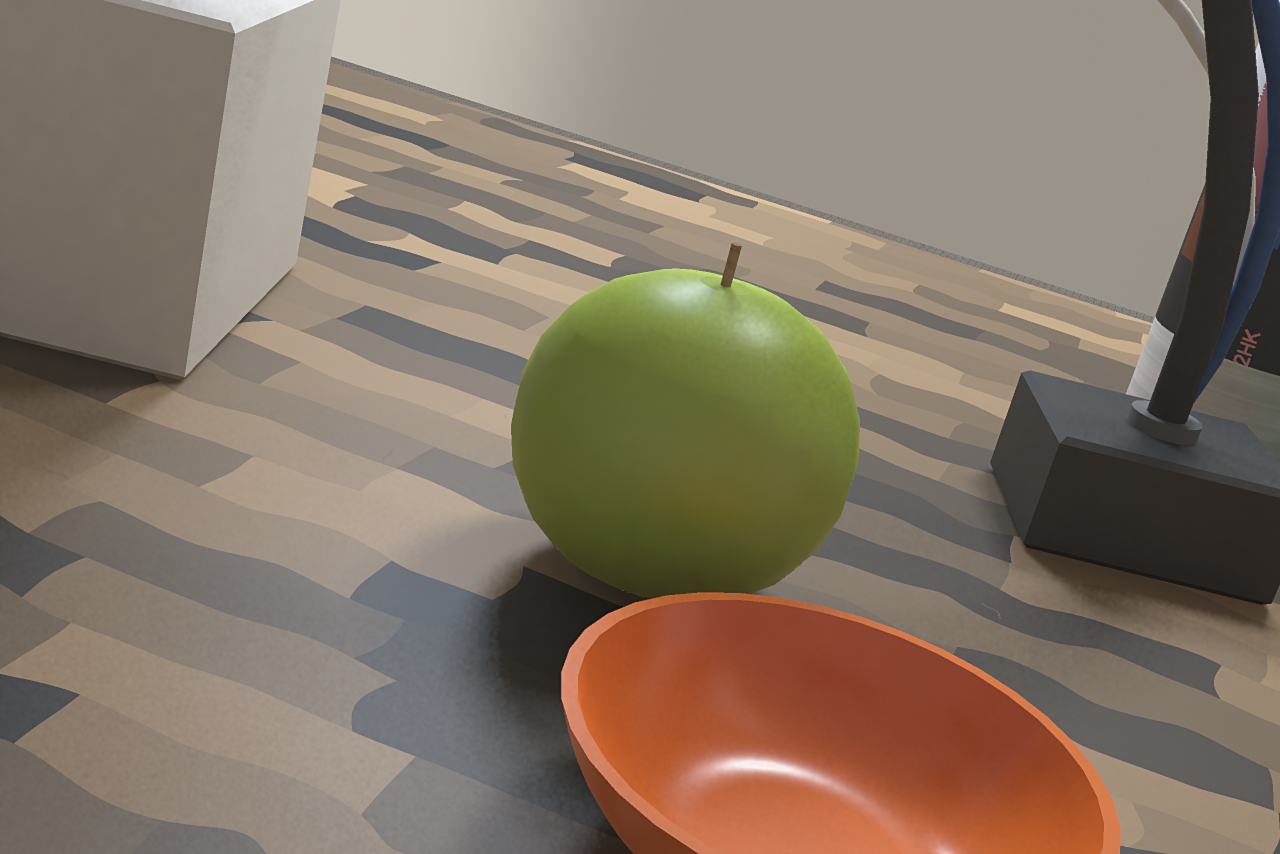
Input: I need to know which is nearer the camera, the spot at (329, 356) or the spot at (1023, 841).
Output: The spot at (1023, 841).
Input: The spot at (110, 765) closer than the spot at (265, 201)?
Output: Yes.
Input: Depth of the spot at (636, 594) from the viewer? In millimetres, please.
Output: Roughly 373 mm.
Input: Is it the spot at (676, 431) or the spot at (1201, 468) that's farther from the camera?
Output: The spot at (1201, 468).
